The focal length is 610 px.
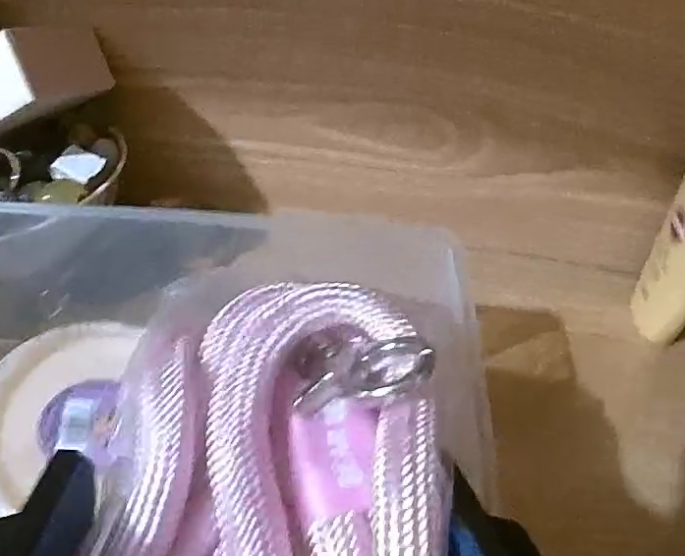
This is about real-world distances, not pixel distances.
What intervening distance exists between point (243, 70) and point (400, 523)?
8.84 inches

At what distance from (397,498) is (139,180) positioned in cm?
25.5

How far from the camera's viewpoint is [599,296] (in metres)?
0.29

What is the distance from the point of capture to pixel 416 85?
263 mm

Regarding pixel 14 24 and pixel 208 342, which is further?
pixel 14 24

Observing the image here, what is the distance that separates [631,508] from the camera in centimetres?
20.8

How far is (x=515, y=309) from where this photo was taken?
28.3 centimetres

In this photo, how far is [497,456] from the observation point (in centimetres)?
22.3

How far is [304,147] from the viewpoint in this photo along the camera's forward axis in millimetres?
289

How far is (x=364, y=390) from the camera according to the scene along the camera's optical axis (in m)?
0.11

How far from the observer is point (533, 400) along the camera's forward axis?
0.801 feet

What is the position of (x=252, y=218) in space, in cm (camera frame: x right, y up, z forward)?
(-2.9, 1.9, 19.3)

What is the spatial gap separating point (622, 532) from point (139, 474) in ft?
0.61

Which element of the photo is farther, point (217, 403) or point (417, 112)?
point (417, 112)

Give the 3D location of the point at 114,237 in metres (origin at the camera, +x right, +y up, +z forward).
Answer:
(-0.077, 0.015, 0.196)

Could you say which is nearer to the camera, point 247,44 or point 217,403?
point 217,403

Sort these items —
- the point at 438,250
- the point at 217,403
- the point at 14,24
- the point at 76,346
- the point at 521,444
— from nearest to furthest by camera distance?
the point at 217,403 < the point at 76,346 < the point at 438,250 < the point at 521,444 < the point at 14,24

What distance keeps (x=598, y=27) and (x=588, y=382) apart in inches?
6.05

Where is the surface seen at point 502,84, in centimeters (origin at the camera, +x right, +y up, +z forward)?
(7.3, 8.6, 25.7)

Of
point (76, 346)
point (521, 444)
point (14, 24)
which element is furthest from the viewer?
point (14, 24)

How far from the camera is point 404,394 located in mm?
112

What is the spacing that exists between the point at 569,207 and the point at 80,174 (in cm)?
23.0

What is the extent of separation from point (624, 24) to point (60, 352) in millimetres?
252
